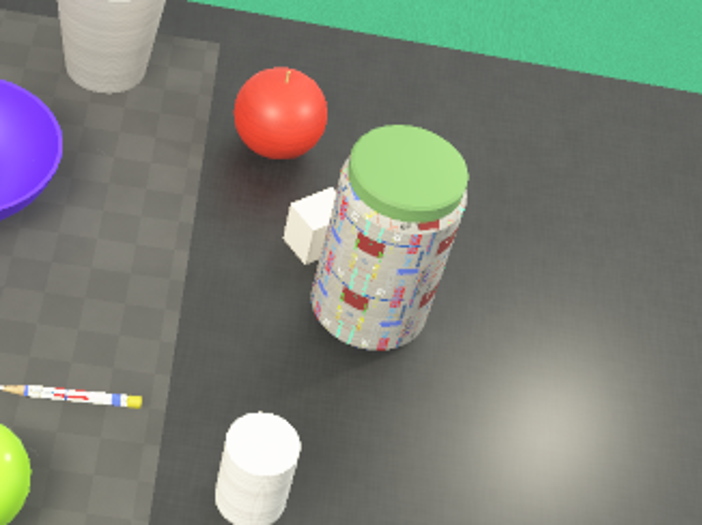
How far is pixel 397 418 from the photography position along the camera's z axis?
984 mm

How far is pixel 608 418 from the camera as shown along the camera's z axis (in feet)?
3.334

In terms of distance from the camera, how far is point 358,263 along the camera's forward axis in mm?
952

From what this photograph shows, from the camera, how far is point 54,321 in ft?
3.225

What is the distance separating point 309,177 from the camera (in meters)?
1.118

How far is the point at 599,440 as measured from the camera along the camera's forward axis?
100.3cm

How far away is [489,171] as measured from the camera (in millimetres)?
1158

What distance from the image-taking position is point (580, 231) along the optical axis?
113.2 centimetres

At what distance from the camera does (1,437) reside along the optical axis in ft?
2.774
